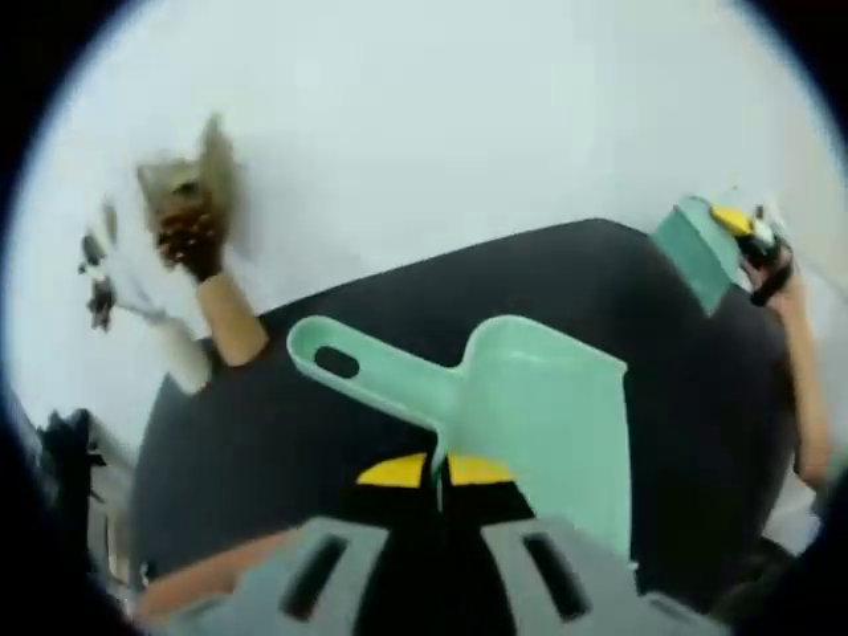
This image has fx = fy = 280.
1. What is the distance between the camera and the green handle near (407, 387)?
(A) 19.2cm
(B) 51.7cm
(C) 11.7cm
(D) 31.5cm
(C) 11.7cm
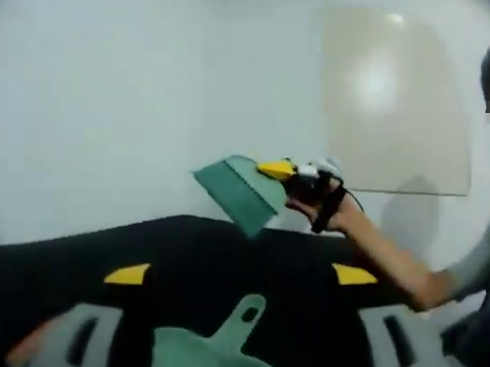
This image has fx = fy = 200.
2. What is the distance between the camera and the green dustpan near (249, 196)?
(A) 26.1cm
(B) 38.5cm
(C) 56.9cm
(A) 26.1cm
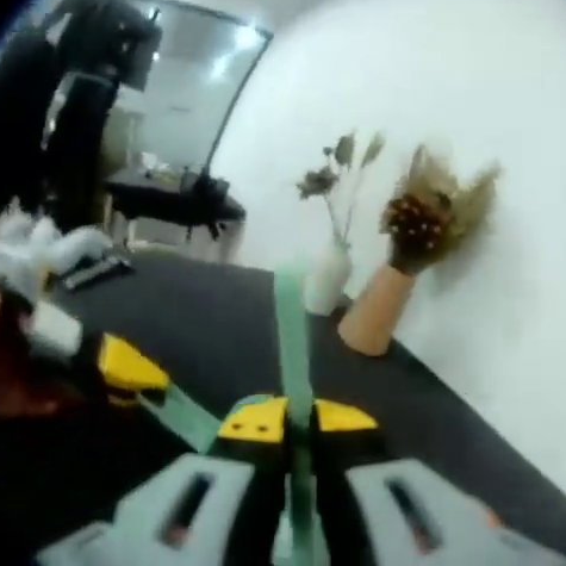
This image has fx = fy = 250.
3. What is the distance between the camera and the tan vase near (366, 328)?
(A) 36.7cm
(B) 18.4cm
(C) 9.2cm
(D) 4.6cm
(A) 36.7cm
